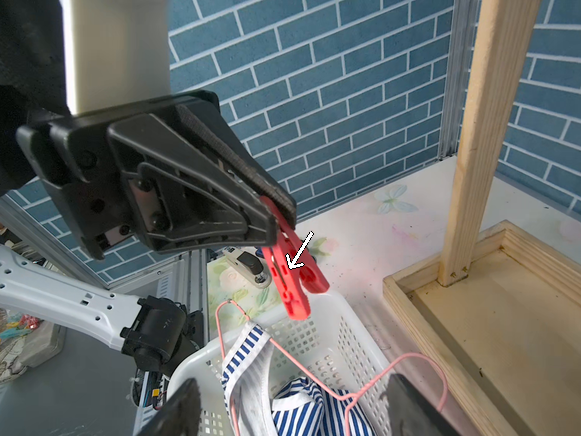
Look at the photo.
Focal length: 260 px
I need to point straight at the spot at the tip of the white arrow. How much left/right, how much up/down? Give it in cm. Right by 0.1 centimeters; up by 3.0 centimeters
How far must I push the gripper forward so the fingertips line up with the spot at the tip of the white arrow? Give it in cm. Approximately 2.8 centimeters
